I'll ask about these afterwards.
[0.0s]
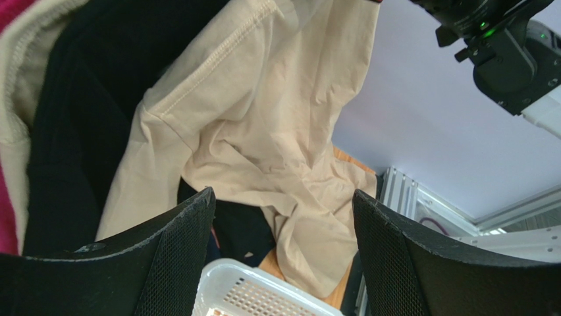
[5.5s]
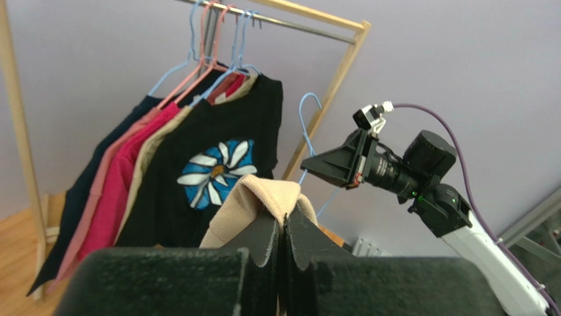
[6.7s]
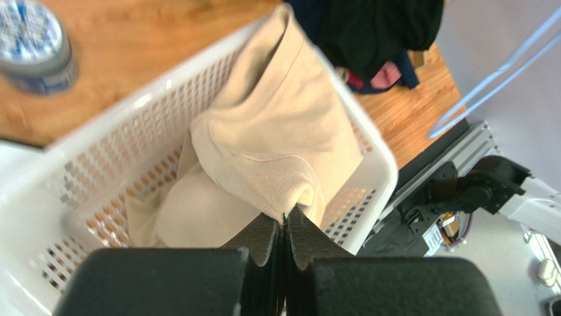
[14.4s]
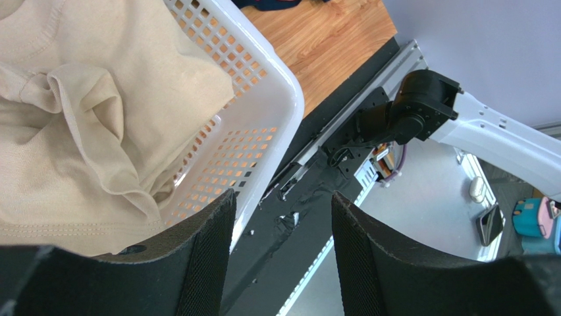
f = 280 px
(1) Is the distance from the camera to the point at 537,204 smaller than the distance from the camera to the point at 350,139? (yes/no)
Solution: no
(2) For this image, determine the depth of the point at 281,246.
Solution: 36.4 centimetres
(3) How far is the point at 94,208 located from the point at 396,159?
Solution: 48.9 centimetres
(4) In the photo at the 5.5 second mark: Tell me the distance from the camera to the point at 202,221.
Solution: 65.5 centimetres
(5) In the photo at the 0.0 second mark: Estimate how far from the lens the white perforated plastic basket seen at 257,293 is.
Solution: 40.3 centimetres
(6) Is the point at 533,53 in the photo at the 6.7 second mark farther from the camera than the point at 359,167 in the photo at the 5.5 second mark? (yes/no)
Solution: yes
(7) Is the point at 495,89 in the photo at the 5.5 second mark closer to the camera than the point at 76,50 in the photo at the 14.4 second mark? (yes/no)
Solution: no
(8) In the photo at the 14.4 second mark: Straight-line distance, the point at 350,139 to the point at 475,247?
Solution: 49.1 centimetres
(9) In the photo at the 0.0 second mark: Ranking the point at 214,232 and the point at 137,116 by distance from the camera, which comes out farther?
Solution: the point at 214,232
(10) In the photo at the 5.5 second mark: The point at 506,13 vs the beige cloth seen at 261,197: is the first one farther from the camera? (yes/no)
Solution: yes
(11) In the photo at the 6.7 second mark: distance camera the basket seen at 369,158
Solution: 38.8 centimetres
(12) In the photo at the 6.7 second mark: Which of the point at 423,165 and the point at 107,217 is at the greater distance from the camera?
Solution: the point at 423,165
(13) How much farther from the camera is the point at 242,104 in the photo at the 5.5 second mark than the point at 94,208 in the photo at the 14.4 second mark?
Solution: 41.7 centimetres
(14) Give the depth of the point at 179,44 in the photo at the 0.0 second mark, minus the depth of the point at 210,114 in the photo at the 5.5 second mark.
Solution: -25.3 centimetres
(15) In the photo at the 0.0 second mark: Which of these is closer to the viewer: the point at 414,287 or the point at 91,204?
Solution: the point at 414,287
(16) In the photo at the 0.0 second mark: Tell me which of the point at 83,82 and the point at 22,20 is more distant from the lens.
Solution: the point at 83,82
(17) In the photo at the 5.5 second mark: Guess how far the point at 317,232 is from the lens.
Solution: 9.1 centimetres
